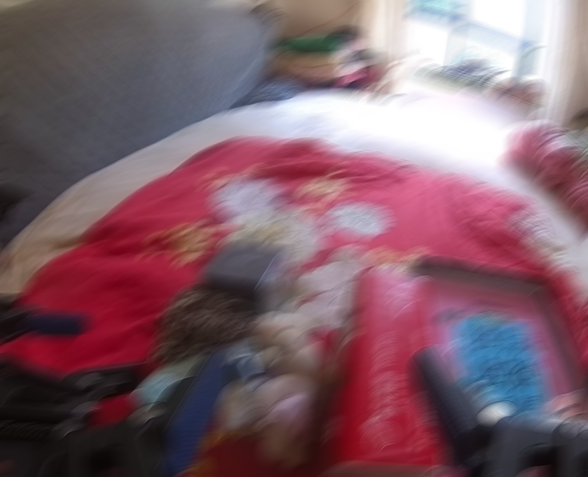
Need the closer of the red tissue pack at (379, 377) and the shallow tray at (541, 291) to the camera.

The nearer one is the red tissue pack.

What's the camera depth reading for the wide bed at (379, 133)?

0.994m from the camera.

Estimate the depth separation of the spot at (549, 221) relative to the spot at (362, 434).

0.423m farther.

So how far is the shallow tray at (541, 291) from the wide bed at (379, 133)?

They're about 0.800m apart.

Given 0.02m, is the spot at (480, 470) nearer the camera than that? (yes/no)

no

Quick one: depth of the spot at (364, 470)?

0.134m.

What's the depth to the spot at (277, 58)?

The camera is 1.761m from the spot at (277, 58).

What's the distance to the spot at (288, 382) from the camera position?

It's roughly 0.217m from the lens.

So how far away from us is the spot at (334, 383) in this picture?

Somewhere near 0.211m.

